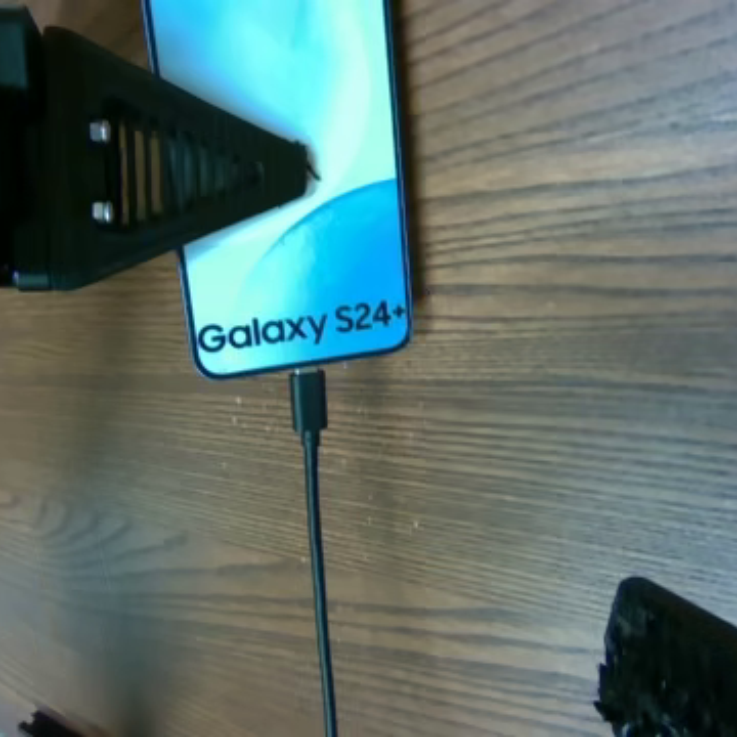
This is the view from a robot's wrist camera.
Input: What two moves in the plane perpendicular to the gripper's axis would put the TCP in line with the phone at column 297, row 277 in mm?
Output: Translate 2 millimeters to the right and 8 millimeters up.
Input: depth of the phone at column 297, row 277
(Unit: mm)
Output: About 213 millimeters.
